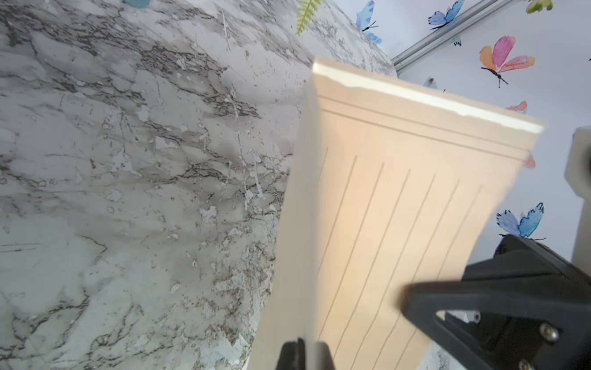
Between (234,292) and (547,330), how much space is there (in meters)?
0.19

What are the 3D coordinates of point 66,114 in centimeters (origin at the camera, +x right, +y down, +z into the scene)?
(-14.0, -4.0, 18.3)

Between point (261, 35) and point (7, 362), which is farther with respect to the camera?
point (261, 35)

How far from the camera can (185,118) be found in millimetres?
249

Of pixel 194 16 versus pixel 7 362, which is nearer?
pixel 7 362

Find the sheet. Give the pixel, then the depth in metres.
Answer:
(388, 213), 0.127 metres

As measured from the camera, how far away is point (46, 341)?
0.15 m

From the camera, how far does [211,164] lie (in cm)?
25.5

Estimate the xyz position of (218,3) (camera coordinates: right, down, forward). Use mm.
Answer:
(-83, -185, 325)

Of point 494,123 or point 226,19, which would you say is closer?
point 494,123

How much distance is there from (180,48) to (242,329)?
0.23 metres

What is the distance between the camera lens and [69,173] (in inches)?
6.88

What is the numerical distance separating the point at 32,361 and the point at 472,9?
37.21 inches

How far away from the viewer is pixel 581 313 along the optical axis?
109mm

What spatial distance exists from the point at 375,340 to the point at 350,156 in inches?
3.44

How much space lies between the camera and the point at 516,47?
27.13 inches

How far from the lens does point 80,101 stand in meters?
0.19

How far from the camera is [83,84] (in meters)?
0.20
